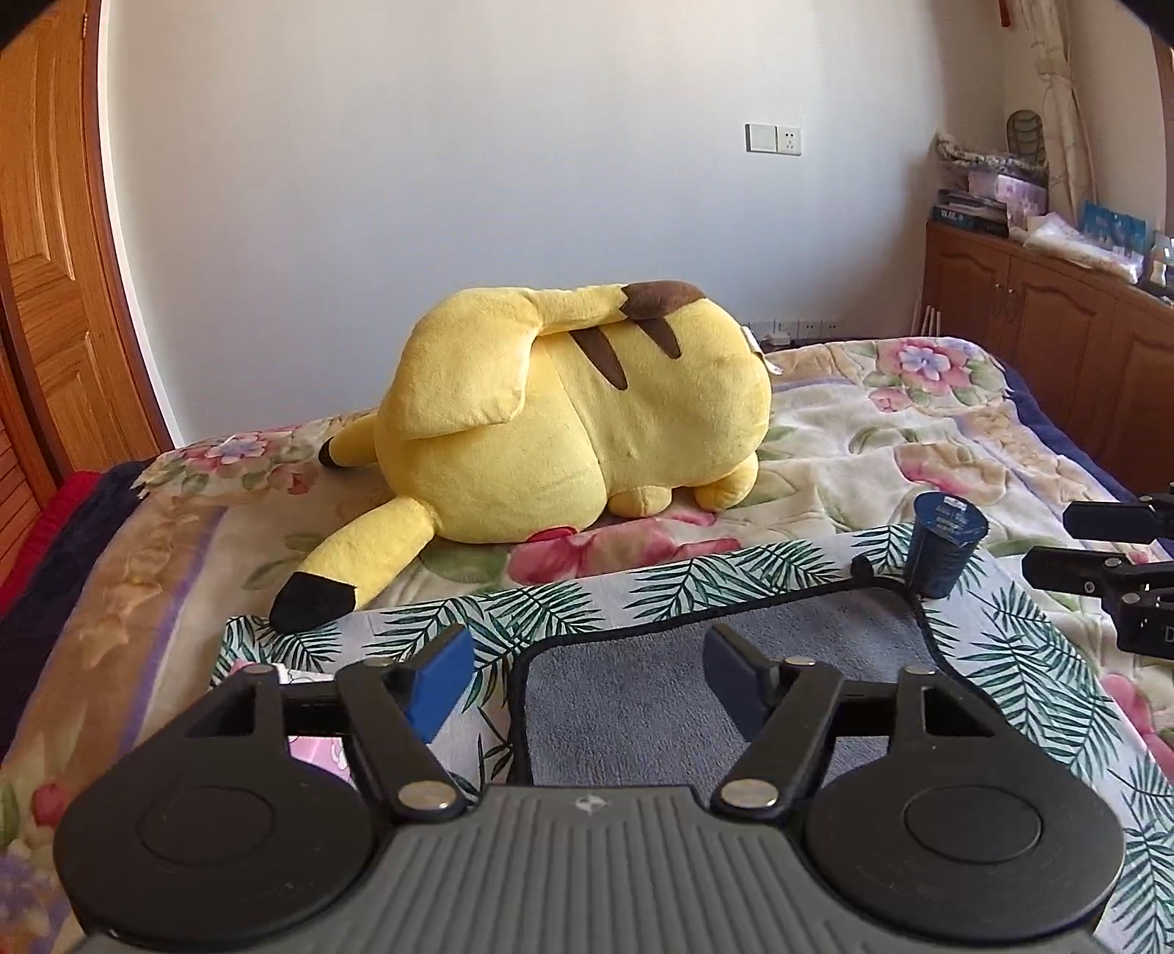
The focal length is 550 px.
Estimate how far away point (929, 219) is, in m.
1.343
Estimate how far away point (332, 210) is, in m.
1.162
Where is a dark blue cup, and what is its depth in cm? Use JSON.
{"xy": [942, 547], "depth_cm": 34.7}
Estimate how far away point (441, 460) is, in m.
0.442
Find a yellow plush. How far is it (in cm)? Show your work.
Pixel: (579, 410)
Endpoints: (460, 291), (531, 537)
Span in pixels = sqrt((531 - 460)^2 + (537 - 291)^2) = 256 px
True span ≈ 23.0 cm
Distance from the camera = focal length * true span / span in pixels = 550 * 23.0 / 256 = 49.4 cm
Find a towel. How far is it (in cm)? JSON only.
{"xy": [646, 704], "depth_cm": 31.8}
